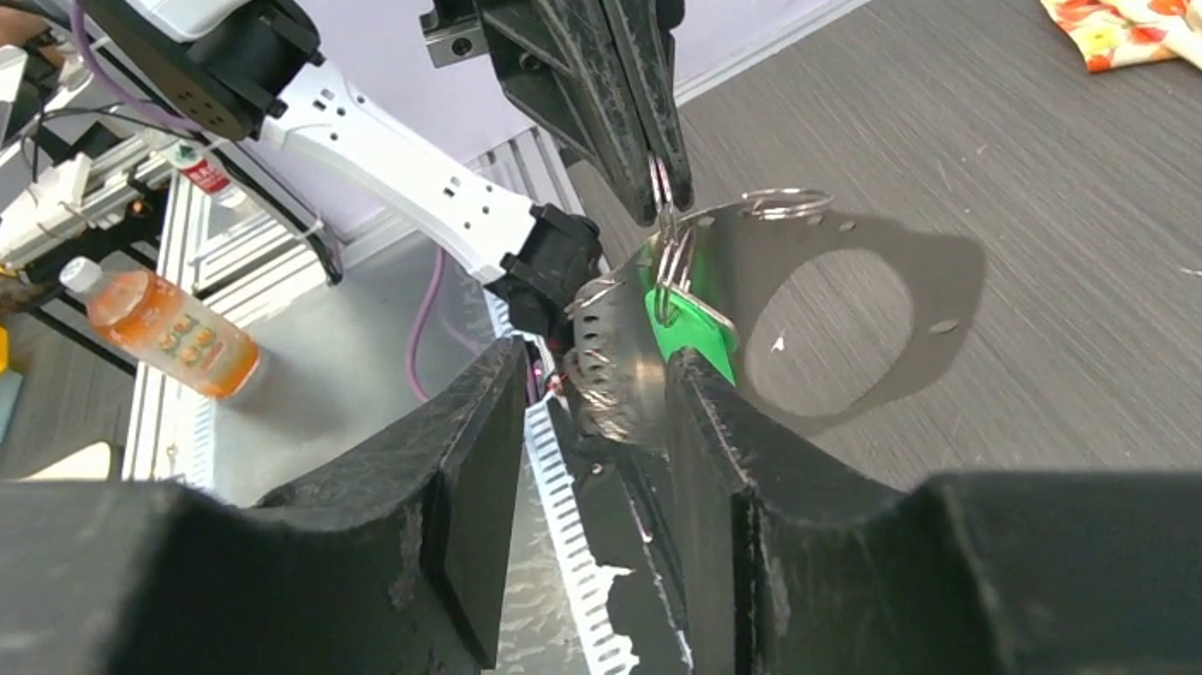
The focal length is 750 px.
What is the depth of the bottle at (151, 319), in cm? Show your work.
Actual span: about 20.6 cm
Edge pixels: (65, 264), (248, 381)
Span in the image = sqrt((248 - 65)^2 + (381 - 264)^2) = 217 px
Distance from the camera = focal length * actual span / span in the image = 750 * 20.6 / 217 = 71.2 cm
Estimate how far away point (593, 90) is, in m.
0.164
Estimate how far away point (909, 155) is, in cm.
65.6
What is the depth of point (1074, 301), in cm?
52.8
